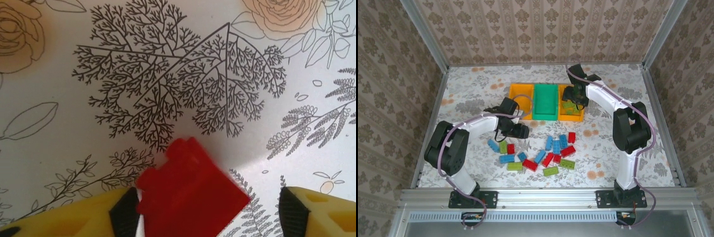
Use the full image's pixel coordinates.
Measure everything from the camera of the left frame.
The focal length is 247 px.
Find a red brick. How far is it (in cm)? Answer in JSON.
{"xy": [190, 209], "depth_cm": 8.2}
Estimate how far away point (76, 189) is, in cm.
9.6
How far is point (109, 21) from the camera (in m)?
0.09
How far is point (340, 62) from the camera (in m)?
0.12
